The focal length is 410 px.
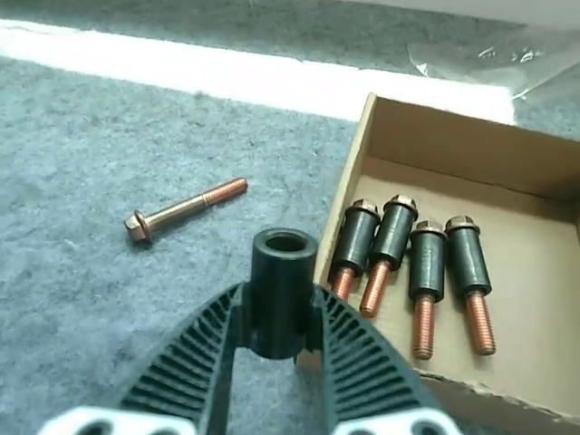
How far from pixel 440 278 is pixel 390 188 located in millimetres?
76

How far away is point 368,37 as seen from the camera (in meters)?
0.373

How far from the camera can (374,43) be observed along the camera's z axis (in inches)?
14.46

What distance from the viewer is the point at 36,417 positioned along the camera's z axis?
18.0 centimetres

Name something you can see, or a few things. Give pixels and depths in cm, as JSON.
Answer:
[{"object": "sleeve", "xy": [283, 290], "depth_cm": 11.6}]

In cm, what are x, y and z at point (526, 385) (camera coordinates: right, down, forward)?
(10.9, 8.1, 19.7)

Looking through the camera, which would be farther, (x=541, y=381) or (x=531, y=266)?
(x=531, y=266)

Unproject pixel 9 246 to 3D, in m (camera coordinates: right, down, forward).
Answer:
(-0.162, 0.016, 0.228)

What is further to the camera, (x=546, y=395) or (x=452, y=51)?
(x=452, y=51)

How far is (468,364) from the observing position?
202 millimetres

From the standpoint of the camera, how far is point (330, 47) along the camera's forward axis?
1.184ft

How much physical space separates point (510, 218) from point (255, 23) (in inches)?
10.91

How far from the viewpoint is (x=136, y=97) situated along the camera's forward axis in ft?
1.013

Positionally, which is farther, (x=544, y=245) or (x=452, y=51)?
(x=452, y=51)

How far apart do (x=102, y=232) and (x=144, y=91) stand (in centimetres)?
13.1

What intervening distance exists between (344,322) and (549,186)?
21.4 centimetres

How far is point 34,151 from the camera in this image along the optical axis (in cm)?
27.1

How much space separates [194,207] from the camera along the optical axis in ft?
0.798
